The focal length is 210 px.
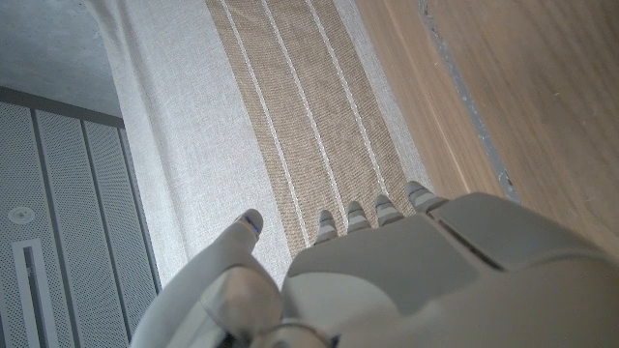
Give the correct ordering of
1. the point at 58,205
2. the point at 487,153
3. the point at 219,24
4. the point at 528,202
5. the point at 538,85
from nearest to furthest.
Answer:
the point at 538,85
the point at 528,202
the point at 487,153
the point at 219,24
the point at 58,205

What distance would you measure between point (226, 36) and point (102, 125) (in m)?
1.165

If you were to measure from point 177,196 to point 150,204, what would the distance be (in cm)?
10.5

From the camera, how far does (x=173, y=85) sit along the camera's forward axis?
0.640 metres

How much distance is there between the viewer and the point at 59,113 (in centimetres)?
107.8

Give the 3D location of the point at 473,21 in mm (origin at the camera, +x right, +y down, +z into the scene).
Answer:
(142, -130, 186)

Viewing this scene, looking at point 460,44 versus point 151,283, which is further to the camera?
point 151,283

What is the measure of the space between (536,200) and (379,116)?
33.9 cm

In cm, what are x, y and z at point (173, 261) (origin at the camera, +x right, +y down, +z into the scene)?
(-39.4, 20.4, 61.8)

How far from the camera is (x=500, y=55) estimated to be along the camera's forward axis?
0.563ft

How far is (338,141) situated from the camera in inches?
20.09

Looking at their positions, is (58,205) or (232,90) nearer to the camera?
(232,90)

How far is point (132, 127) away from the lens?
0.680 metres

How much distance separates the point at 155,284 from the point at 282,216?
44.62 inches

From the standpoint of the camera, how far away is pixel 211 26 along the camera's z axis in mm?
613

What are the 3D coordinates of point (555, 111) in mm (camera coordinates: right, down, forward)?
(166, -45, 144)

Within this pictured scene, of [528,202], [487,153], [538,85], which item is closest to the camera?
[538,85]

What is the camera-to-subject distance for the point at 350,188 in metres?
0.498

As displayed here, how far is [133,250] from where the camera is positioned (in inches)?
46.06

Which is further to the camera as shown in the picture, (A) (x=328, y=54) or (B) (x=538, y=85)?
(A) (x=328, y=54)

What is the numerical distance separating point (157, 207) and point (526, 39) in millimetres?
799

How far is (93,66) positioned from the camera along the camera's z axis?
1.001 m

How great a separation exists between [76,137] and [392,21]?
154.3 centimetres
